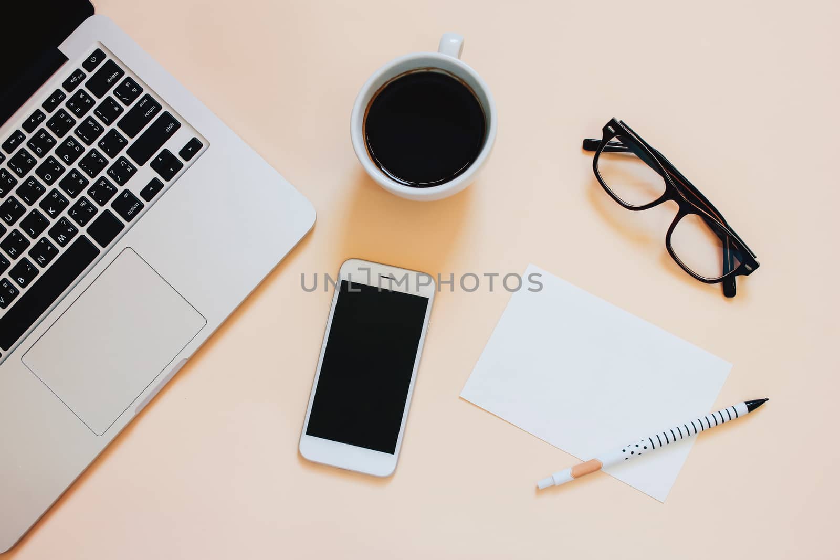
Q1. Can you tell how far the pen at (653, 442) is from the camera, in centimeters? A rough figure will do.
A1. 42 cm.

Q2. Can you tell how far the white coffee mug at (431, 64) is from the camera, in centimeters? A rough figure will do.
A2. 37 cm.

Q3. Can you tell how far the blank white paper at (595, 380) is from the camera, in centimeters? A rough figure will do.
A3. 42 cm.

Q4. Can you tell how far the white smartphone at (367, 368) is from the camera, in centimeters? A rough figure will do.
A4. 42 cm.

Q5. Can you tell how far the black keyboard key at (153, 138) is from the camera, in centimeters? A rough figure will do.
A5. 39 cm.

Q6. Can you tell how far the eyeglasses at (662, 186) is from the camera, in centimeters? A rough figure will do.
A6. 44 cm.

